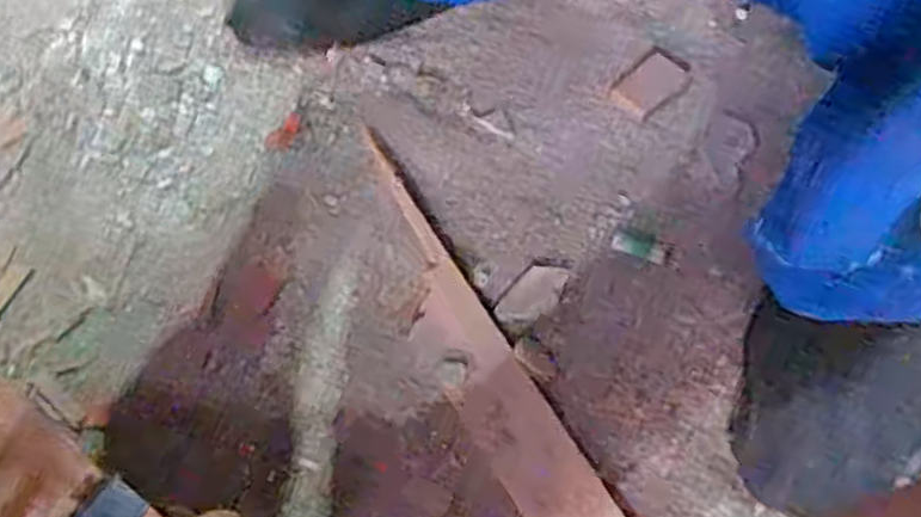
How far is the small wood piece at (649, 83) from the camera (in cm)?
46.7
